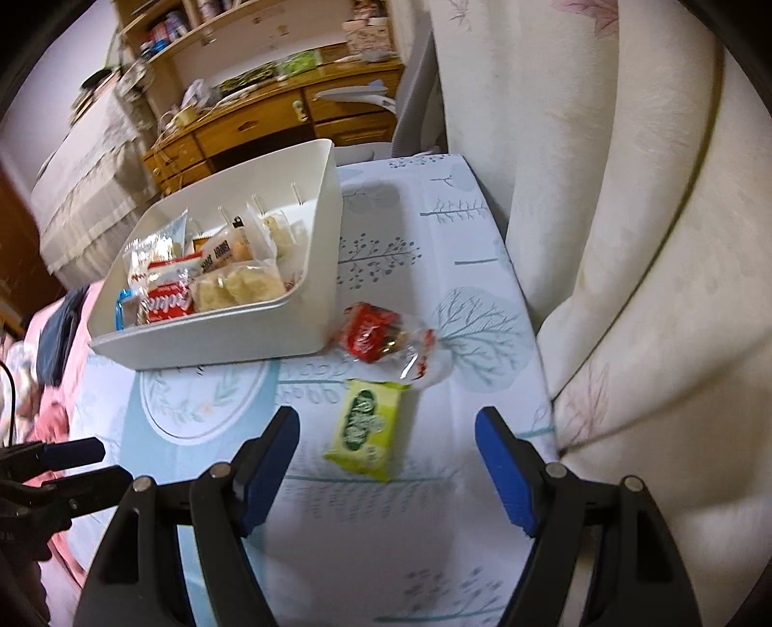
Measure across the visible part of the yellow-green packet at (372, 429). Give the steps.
Actual span ≈ 3.9 cm
Edges: (338, 423), (393, 433)
Span in the image = √((393 − 338)² + (433 − 423)²) = 56 px
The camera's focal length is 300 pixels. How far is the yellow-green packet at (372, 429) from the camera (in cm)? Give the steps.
Depth = focal length × actual span ÷ span in the image = 300 × 3.9 ÷ 56 = 20.9 cm
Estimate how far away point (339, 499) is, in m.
0.190
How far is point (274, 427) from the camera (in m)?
0.097
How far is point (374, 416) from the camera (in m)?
0.202
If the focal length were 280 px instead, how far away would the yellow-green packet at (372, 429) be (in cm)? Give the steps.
Depth = focal length × actual span ÷ span in the image = 280 × 3.9 ÷ 56 = 19.5 cm
